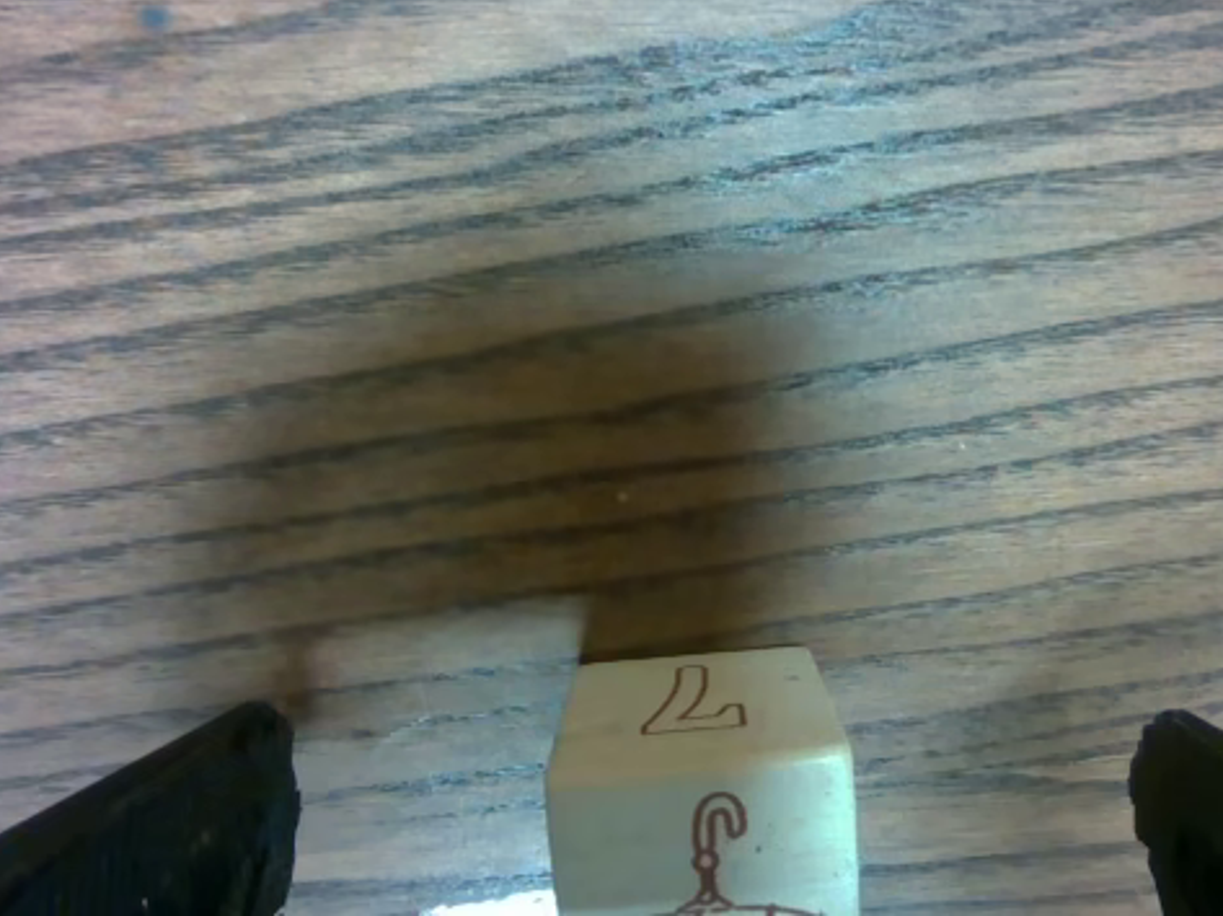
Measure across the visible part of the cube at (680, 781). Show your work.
Actual size: about 2.9 cm
Edges: (549, 781), (851, 781)
Size in the image = 851 - 549 = 302 px
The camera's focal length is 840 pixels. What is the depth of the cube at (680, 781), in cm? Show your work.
Distance from the camera = focal length * actual size / size in the image = 840 * 2.9 / 302 = 8.1 cm
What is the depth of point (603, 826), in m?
0.080
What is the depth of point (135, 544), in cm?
10.2
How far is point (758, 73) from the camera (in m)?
0.101
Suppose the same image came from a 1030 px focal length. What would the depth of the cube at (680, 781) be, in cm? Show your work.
Distance from the camera = focal length * actual size / size in the image = 1030 * 2.9 / 302 = 9.9 cm
